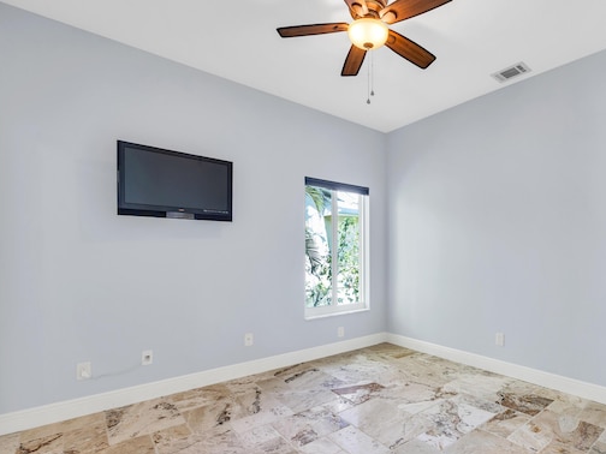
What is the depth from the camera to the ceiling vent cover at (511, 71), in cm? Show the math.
Edges: (495, 79), (527, 65)
Actual span across the view ≈ 31.9 cm
Span in pixels = √((527 - 495)² + (79 - 65)²) = 35 px
Focal length ≈ 340 px
Distance = focal length × actual span / span in pixels = 340 × 31.9 / 35 = 309.9 cm
